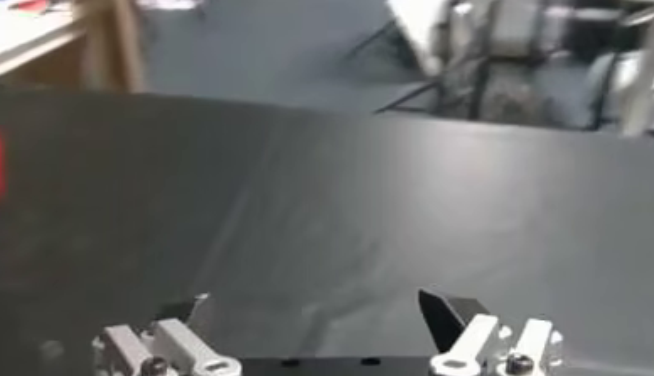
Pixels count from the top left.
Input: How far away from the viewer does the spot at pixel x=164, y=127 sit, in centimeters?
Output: It's about 62.7 centimeters away.
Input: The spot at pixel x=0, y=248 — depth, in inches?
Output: 16.3 inches, roughly.
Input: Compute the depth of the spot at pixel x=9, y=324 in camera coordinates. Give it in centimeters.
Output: About 34.8 centimeters.
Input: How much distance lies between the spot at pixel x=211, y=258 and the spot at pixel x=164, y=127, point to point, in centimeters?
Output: They're about 25.6 centimeters apart.
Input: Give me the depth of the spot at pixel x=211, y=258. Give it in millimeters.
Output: I'd estimate 426 millimeters.
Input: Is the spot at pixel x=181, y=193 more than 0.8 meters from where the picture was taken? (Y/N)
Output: N
